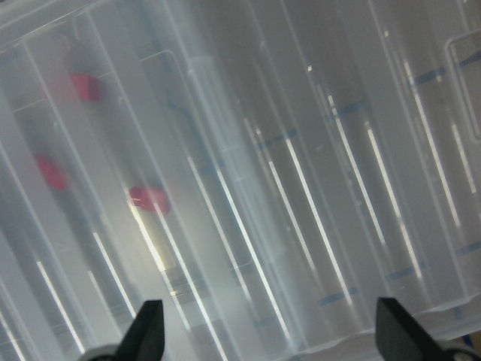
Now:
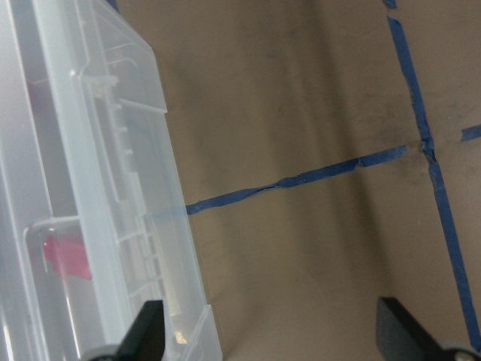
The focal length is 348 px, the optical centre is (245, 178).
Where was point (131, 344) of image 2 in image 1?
on the gripper
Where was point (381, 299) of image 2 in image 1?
on the gripper
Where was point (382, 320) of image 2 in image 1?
on the gripper
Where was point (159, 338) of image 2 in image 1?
on the gripper
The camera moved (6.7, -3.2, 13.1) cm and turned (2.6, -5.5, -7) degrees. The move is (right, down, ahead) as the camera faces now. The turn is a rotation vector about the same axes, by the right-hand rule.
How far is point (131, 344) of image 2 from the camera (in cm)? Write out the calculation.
In image 1: it moves with the camera, so can't triangulate
Estimated depth ≈ 11.2 cm
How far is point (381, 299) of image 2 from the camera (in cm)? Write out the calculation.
In image 1: it moves with the camera, so can't triangulate
Estimated depth ≈ 14.2 cm
